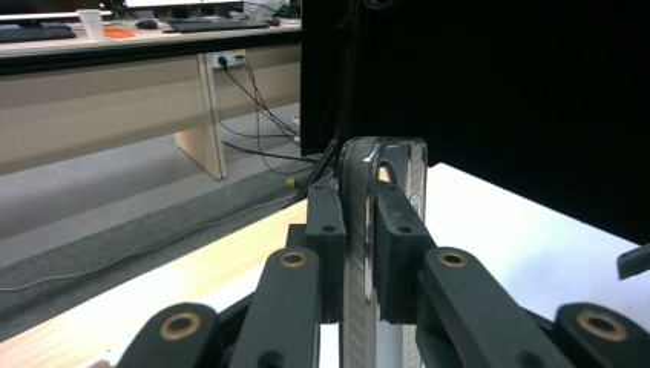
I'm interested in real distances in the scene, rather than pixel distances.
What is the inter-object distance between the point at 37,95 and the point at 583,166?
1.814 m

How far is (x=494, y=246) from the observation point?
0.465 meters

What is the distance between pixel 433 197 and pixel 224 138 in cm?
192.1

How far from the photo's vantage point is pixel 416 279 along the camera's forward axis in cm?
7.7

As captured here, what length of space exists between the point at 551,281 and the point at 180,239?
1.370 meters

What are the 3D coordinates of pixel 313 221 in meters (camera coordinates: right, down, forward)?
(-0.002, 0.010, 0.084)

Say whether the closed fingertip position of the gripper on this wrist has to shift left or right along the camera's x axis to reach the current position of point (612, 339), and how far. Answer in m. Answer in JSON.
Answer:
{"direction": "right", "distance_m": 0.035}

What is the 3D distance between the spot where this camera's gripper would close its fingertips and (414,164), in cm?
2.6

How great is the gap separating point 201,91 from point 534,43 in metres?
1.324

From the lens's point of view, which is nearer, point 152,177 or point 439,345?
point 439,345

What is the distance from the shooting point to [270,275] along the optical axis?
0.066 m

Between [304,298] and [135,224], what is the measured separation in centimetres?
168.6

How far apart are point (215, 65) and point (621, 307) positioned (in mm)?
1572

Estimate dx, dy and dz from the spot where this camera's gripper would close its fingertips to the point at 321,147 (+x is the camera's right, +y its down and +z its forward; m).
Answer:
(-0.021, -0.195, 1.637)

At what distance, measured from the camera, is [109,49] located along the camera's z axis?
868mm

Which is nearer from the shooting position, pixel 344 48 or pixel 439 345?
pixel 439 345

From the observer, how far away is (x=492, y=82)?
106.6 cm

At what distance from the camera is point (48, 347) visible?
34.4 centimetres

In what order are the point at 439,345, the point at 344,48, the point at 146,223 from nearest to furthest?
the point at 439,345 < the point at 344,48 < the point at 146,223

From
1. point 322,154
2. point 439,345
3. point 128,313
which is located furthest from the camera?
point 322,154

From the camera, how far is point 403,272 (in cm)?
7.7

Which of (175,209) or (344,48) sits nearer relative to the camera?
(344,48)

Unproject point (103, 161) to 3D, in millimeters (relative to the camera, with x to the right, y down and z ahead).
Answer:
(-1318, -132, 1978)

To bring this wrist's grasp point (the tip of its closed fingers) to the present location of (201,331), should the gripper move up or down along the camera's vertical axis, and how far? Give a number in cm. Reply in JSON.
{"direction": "down", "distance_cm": 1.8}

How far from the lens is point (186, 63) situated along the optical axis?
1449mm

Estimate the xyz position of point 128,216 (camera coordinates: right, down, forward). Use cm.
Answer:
(-91.8, 15.7, 155.3)

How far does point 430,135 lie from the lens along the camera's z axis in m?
1.306
